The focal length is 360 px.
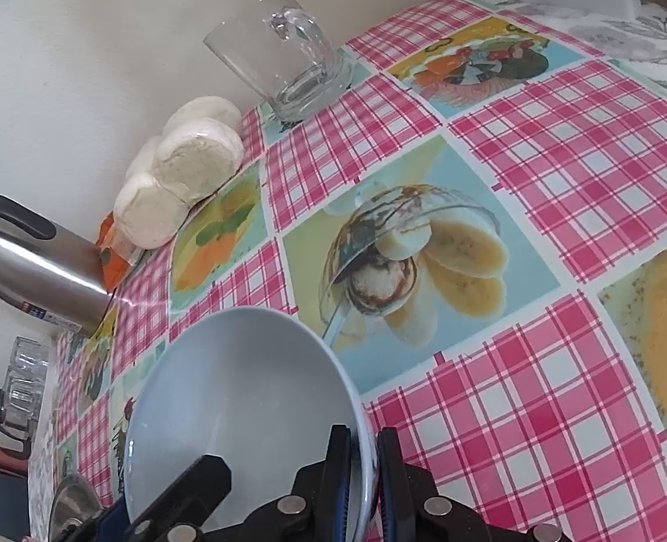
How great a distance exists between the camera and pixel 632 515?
0.061m

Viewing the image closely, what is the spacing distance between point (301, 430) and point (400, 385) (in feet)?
0.141

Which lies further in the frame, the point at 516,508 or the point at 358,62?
the point at 358,62

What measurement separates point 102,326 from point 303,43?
0.396 meters

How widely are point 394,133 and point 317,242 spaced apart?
8.5cm

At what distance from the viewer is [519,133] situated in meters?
0.160

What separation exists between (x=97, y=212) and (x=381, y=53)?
17.97 inches

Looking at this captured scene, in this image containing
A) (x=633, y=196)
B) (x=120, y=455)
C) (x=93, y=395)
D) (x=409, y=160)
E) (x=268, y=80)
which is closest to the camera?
(x=633, y=196)

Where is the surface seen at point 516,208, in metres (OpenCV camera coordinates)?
(0.079, -0.031, 0.141)

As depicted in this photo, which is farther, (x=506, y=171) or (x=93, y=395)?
(x=93, y=395)

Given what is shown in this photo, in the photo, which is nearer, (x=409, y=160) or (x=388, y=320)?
(x=388, y=320)

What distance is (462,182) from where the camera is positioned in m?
0.164

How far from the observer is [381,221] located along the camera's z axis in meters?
0.181

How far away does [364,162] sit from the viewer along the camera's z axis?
213 mm

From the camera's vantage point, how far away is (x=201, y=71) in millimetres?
381

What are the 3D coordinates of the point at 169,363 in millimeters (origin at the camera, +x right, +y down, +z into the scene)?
(-72, 37, 140)

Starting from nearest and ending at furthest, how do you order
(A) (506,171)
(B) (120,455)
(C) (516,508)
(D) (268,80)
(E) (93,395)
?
(C) (516,508) < (A) (506,171) < (B) (120,455) < (D) (268,80) < (E) (93,395)

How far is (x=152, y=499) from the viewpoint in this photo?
11.5 centimetres

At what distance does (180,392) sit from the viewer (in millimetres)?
141

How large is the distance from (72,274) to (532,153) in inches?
19.25

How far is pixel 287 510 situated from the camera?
0.066m

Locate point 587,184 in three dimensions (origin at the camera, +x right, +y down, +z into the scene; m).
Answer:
(0.110, -0.045, 0.126)

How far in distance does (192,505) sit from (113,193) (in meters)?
0.504
